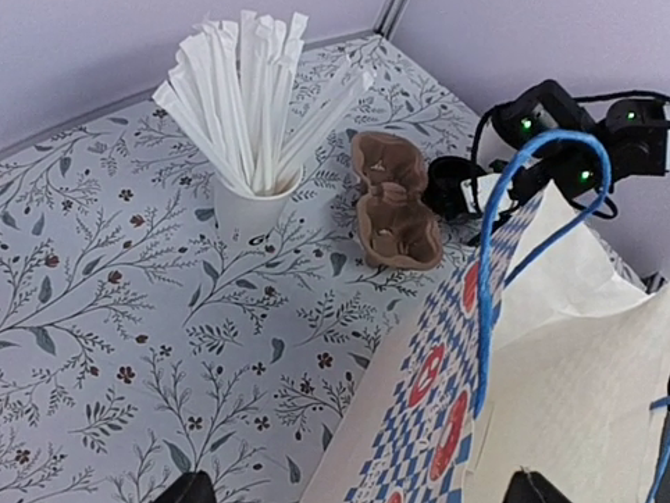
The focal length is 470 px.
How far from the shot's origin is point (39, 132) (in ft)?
1.736

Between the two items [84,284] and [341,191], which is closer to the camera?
[84,284]

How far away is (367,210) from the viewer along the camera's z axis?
1.829 feet

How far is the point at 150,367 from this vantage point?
0.415 meters

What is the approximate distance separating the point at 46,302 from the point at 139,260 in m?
0.109

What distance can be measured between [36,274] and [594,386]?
51.2cm

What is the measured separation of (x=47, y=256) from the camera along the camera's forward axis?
440 millimetres

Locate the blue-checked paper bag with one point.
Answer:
[573, 391]

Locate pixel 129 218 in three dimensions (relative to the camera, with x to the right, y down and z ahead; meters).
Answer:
(-0.228, -0.037, 0.494)

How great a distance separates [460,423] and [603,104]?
0.706m

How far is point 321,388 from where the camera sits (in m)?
0.454

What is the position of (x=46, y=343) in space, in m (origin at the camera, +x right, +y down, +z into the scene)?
(-0.278, 0.087, 0.393)

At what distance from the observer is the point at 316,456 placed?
41.4cm

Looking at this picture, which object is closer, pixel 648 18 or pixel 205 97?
pixel 205 97

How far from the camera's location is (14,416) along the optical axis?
346 mm

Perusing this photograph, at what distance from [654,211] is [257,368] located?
2.336 ft

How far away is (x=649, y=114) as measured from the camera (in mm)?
389

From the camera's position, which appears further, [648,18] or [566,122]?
[648,18]
